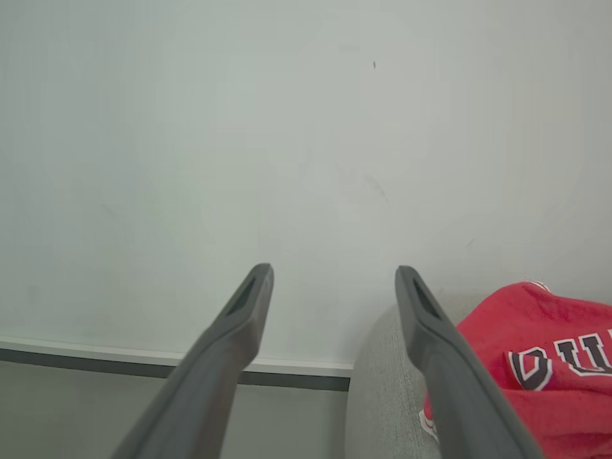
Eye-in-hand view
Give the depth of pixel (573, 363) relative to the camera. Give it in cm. 16.8 cm
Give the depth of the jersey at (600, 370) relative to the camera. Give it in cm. 14.2 cm
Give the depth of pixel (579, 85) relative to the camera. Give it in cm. 38.1 cm
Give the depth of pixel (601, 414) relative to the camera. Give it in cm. 13.1 cm
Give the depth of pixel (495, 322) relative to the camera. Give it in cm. 22.8 cm
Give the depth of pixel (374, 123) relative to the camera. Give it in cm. 43.5 cm
